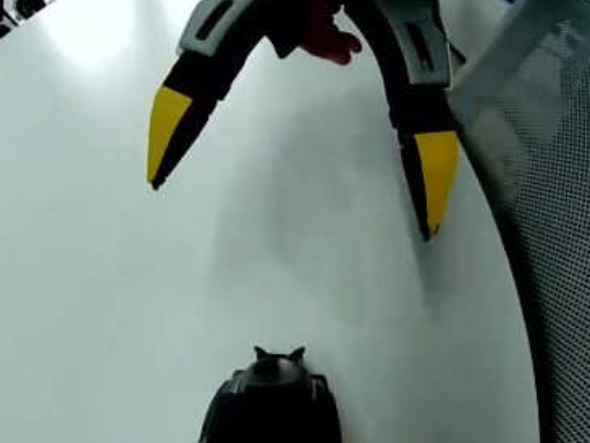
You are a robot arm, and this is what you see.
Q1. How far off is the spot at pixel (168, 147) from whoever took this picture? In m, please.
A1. 0.17 m.

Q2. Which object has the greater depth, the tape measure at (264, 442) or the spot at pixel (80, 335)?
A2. The spot at pixel (80, 335).

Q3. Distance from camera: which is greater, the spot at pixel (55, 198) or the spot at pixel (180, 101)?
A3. The spot at pixel (55, 198).

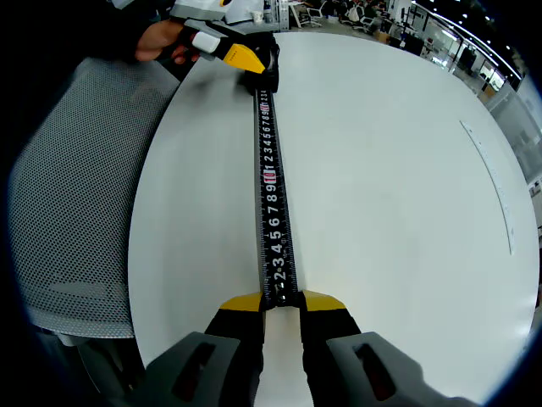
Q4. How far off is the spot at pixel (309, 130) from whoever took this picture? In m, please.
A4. 0.18 m.

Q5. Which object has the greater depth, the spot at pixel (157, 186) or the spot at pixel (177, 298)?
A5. The spot at pixel (157, 186).

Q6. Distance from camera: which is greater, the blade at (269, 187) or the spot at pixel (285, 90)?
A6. The spot at pixel (285, 90).

